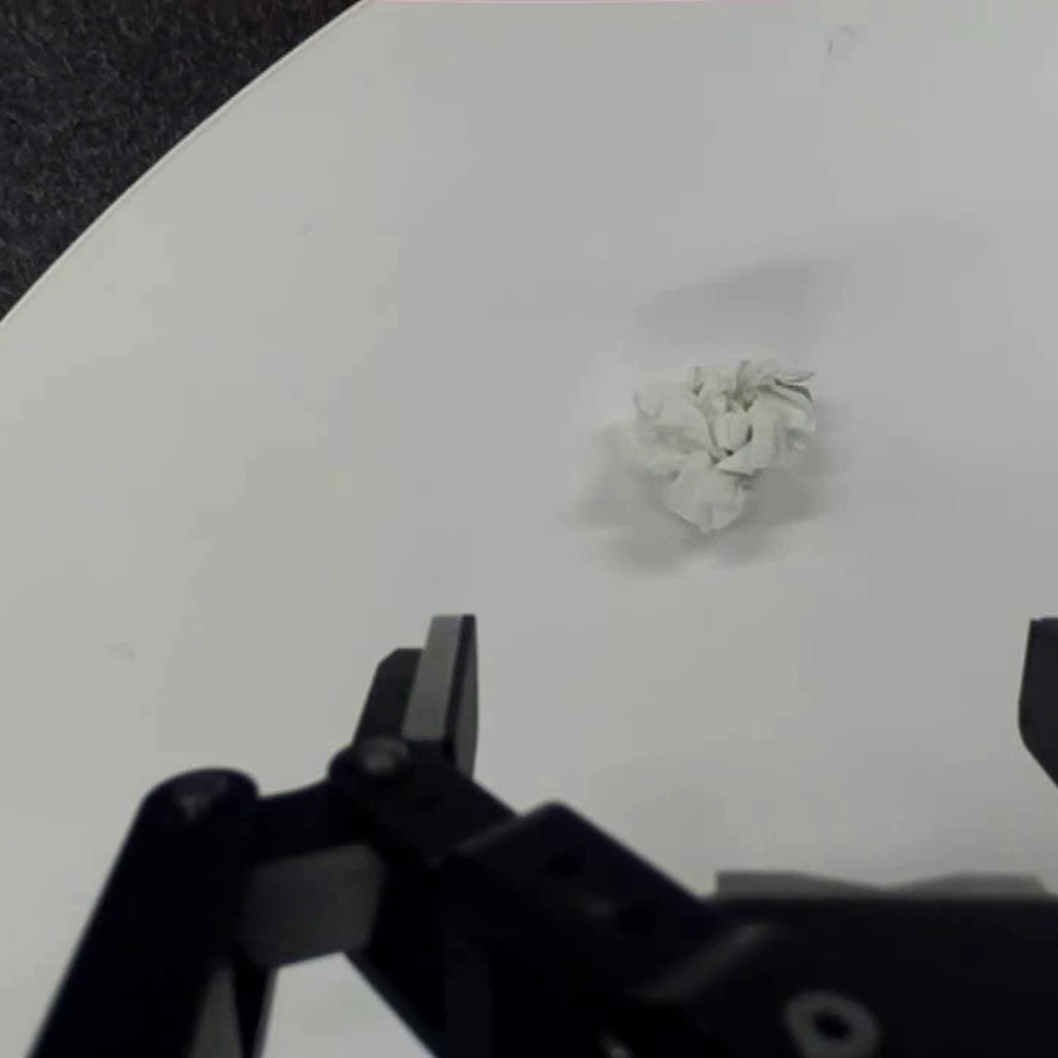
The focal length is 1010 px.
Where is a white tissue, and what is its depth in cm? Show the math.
Location: (722, 420)
Edges: (637, 453), (806, 441)
Apparent size = √((806 - 637)² + (453 - 441)²) = 169 px
True size ≈ 4.3 cm
Distance from the camera = focal length · true size / apparent size = 1010 · 4.3 / 169 = 25.7 cm
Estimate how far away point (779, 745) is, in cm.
30.8
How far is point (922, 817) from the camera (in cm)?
31.4
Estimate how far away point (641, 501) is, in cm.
28.8
